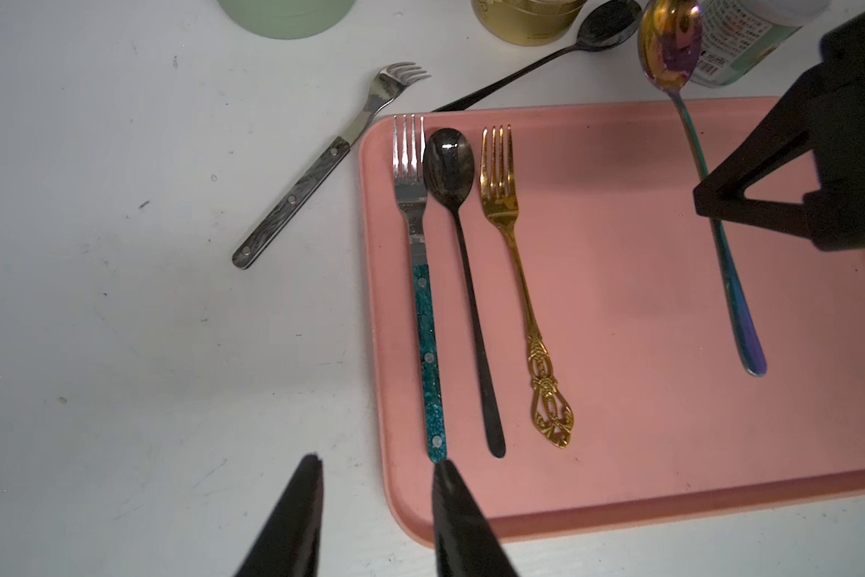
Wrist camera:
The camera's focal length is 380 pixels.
In which lateral direction, left or right, does the pink tray at (694,438) sit relative to the gripper?
right
what depth is the pink tray at (694,438) at
In centimeters, please.
23.9
The gripper tips — how far from the gold fork at (553,422) (centimeters)?
18.2
